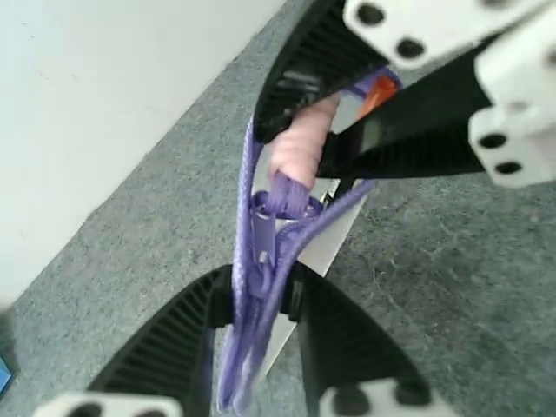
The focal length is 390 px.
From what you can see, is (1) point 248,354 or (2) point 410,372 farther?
(1) point 248,354

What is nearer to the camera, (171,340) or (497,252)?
(171,340)

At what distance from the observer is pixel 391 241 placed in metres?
0.279

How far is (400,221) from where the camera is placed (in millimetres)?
282

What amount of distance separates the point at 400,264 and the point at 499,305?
62mm

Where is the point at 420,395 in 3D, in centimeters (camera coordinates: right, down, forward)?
(2.9, 3.6, 7.5)

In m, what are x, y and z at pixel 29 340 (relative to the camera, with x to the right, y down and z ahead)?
(-0.275, 0.155, 0.453)

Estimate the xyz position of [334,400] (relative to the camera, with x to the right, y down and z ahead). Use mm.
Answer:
(12, 38, 77)

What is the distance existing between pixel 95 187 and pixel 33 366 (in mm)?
230

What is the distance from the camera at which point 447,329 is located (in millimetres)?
250

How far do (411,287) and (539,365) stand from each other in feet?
0.266

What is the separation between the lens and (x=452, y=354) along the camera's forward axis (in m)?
0.244

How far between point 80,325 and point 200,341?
0.407 metres

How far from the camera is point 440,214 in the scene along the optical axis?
0.907 ft

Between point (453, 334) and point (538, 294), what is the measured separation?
0.056 m

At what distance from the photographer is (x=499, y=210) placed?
266 millimetres

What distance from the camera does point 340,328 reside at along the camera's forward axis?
0.096 meters

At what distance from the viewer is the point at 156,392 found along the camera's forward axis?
0.258ft

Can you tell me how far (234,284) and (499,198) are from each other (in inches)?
8.78

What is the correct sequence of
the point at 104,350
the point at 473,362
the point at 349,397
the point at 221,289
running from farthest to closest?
the point at 104,350 > the point at 473,362 > the point at 221,289 > the point at 349,397

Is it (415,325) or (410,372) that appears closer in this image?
(410,372)

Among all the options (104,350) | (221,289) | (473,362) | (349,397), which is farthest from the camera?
(104,350)

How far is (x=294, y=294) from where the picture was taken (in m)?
0.119
